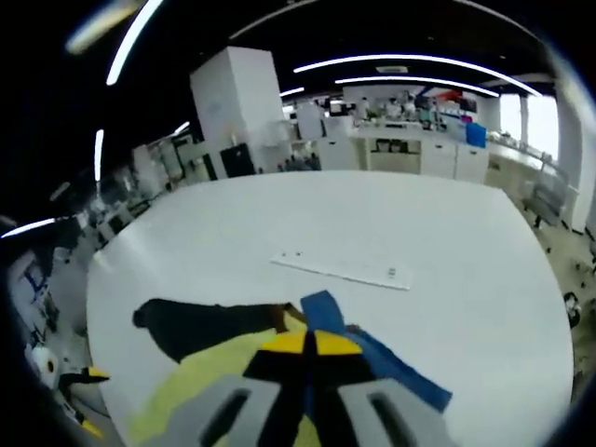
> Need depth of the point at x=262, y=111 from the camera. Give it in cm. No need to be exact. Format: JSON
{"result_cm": 246}
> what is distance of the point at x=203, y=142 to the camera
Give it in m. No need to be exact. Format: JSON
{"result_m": 2.74}
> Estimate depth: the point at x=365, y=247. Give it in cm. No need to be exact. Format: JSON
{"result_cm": 41}
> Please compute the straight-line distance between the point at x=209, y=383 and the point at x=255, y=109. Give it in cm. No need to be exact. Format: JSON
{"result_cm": 308}
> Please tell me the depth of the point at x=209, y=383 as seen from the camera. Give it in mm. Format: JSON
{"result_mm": 205}
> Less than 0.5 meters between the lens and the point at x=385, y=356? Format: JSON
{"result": true}
